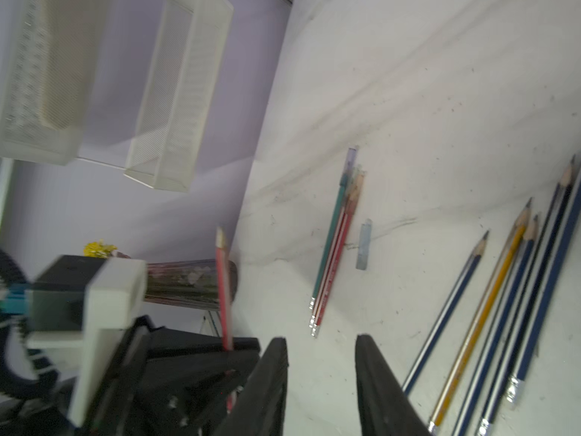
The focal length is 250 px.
In image terms, is the pencil @ (470,265) left of the end effector? Answer: No.
How far is it, along the gripper's heading, from the fingertips to the pencil @ (470,265)? I need it in millimetres. Answer: 92 mm.
